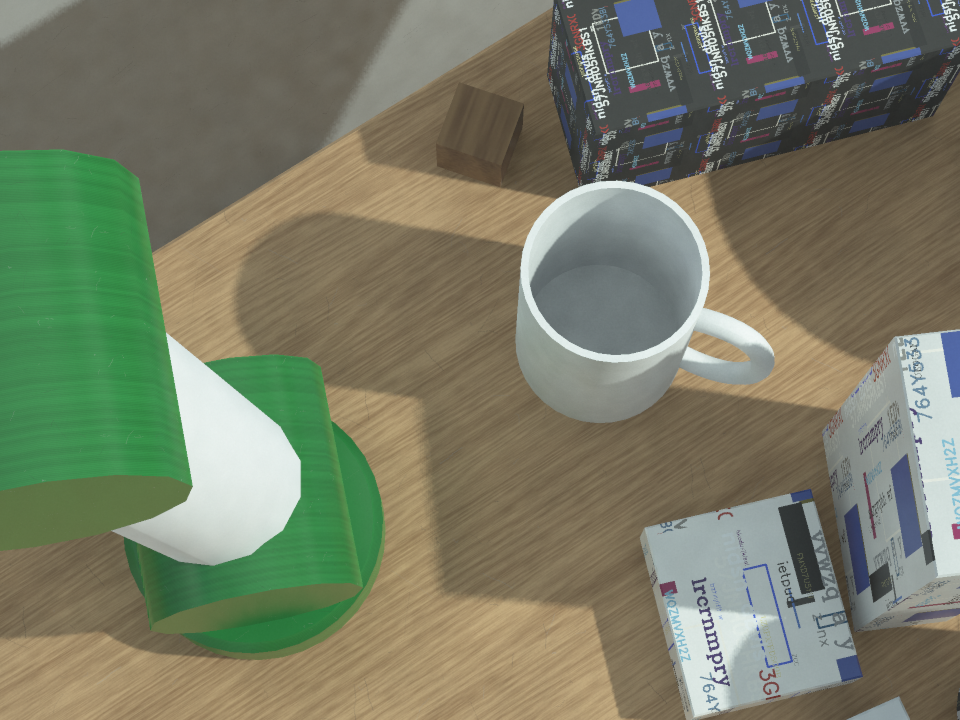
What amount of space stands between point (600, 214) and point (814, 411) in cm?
14.3

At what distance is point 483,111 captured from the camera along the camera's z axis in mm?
947

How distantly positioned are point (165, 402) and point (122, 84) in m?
1.039

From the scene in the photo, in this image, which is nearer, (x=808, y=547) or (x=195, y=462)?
(x=195, y=462)

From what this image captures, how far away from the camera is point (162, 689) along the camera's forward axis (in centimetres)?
91.6

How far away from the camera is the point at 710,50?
88.9 centimetres

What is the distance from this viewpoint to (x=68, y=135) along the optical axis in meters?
1.601

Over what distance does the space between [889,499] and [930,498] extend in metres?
0.056

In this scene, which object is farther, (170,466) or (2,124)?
(2,124)

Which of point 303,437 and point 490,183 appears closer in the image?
point 303,437

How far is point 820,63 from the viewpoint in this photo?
88.8 cm

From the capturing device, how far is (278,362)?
0.821m

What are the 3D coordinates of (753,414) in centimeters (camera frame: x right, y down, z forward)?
(12.2, 2.4, 94.6)

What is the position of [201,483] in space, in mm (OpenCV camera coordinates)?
(-90, 40, 687)

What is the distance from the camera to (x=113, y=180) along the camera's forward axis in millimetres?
584

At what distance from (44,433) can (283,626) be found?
35.6 cm

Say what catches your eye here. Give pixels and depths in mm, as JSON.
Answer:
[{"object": "mug", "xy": [620, 302], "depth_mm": 954}]

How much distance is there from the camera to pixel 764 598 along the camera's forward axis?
0.897m
